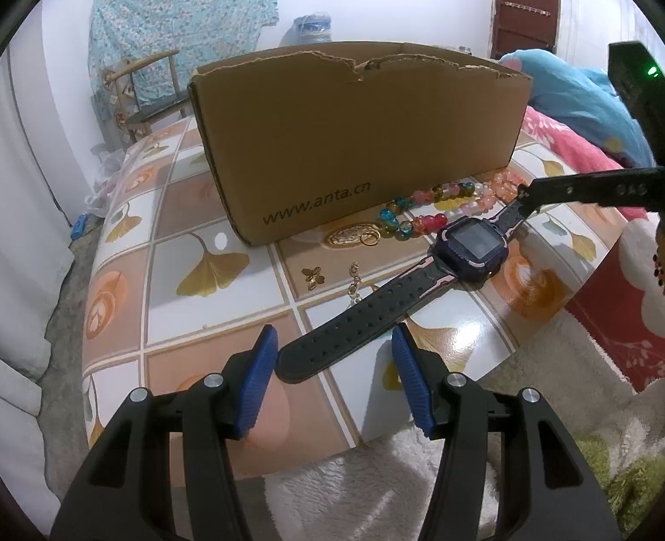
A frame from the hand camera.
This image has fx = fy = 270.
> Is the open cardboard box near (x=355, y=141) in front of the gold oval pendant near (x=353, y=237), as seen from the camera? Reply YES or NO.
YES
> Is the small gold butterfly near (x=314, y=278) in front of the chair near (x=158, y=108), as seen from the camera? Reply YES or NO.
YES
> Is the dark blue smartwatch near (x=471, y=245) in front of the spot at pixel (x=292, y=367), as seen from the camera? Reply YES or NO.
NO
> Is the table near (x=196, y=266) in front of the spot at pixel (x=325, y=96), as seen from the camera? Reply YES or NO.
NO
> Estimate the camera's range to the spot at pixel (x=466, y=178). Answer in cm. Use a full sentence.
Relative to the camera, the spot at pixel (x=466, y=178) sits at a depth of 21.7 centimetres.
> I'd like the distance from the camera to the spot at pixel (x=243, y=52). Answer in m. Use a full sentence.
From the viewpoint of this photo, the spot at pixel (x=243, y=52) is 1.229 metres away.
